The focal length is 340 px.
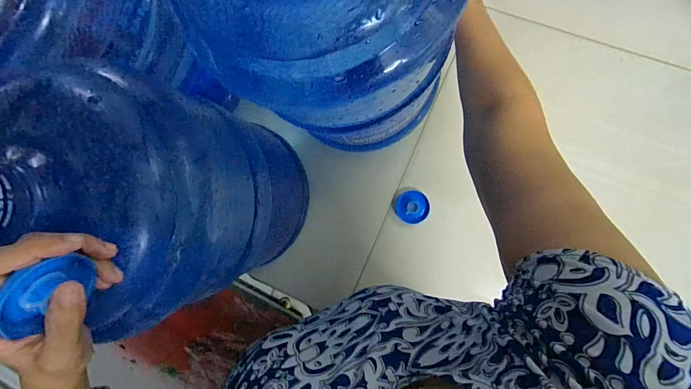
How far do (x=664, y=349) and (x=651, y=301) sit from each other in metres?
0.026

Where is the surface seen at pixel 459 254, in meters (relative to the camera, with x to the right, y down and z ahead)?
(0.184, 0.096, 0.549)

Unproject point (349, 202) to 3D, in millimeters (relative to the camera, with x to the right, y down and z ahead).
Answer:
(8, 15, 633)

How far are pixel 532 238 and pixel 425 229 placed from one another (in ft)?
0.911

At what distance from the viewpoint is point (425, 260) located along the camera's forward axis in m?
0.582

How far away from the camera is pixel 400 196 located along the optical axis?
601mm

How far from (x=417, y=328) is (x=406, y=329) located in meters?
0.010

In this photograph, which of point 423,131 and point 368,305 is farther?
point 423,131

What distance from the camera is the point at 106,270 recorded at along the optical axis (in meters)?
0.243

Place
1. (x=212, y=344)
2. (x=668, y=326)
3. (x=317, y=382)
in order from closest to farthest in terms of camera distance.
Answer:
1. (x=668, y=326)
2. (x=317, y=382)
3. (x=212, y=344)

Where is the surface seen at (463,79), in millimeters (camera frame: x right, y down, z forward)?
(148, -144, 424)

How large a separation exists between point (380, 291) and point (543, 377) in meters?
0.185

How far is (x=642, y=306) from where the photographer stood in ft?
0.604

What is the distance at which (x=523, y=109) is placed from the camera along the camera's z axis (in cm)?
35.4

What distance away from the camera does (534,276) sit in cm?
22.6

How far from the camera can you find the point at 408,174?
0.610m

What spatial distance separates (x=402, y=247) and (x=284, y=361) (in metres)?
0.355

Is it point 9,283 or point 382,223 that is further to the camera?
point 382,223

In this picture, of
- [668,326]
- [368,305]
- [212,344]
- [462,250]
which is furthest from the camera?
[212,344]

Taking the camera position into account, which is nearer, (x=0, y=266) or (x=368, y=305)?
(x=0, y=266)

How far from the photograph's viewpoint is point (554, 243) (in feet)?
0.963

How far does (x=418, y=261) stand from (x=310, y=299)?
0.204 meters

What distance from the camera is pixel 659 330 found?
17.5cm
